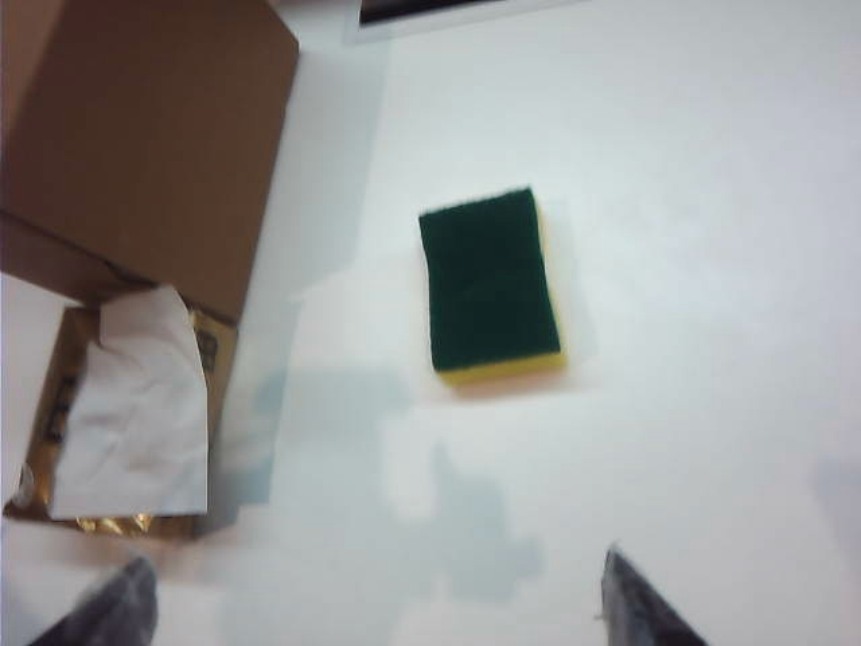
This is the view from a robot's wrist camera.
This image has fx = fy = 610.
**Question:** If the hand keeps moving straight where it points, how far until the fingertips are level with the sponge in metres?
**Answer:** 0.226 m

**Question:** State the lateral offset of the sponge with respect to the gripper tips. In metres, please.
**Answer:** 0.033 m right

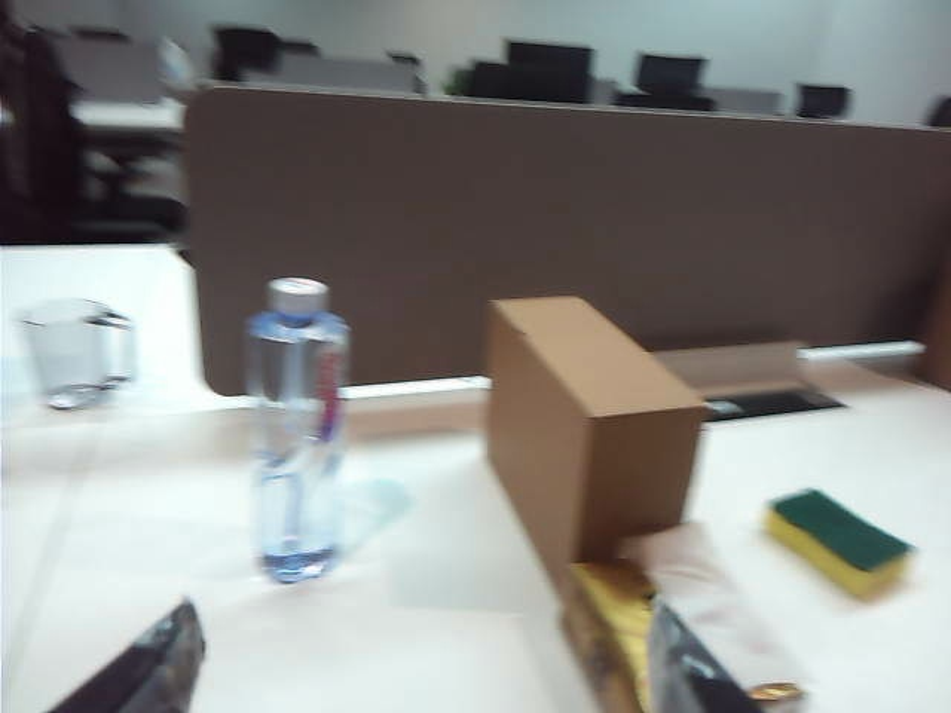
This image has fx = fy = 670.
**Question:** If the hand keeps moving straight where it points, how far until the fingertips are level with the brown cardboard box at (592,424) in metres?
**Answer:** 0.303 m

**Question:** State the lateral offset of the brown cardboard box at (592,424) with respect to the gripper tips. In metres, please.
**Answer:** 0.075 m right

